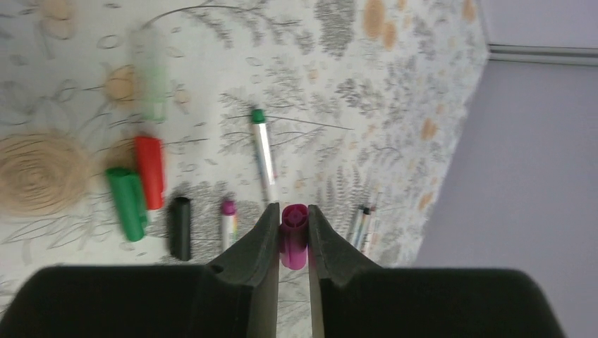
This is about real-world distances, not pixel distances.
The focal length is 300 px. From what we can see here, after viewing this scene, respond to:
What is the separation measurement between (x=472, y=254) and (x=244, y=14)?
0.730 meters

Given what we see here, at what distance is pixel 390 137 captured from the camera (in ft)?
1.316

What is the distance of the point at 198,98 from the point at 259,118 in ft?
0.148

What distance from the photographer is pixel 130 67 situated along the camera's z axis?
14.6cm

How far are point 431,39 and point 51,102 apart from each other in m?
0.432

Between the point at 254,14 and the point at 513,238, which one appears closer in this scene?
the point at 254,14

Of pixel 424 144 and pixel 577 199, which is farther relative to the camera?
pixel 577 199

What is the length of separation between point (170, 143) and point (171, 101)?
0.079ft

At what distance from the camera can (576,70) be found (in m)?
0.624

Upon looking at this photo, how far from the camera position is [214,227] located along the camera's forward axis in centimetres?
21.7

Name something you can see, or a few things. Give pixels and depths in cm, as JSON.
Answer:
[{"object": "magenta cap", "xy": [294, 243], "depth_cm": 13.6}]

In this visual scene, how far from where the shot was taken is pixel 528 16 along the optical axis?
1.833 ft

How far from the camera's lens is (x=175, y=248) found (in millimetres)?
189

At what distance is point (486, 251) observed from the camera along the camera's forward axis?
68.0cm

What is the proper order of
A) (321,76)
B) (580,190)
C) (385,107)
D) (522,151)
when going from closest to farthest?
(321,76)
(385,107)
(580,190)
(522,151)

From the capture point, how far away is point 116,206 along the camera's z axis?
0.525ft

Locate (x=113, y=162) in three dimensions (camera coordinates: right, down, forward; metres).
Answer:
(-0.095, -0.005, 0.153)

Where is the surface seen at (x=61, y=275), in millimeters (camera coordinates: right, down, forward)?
(-27, 12, 33)
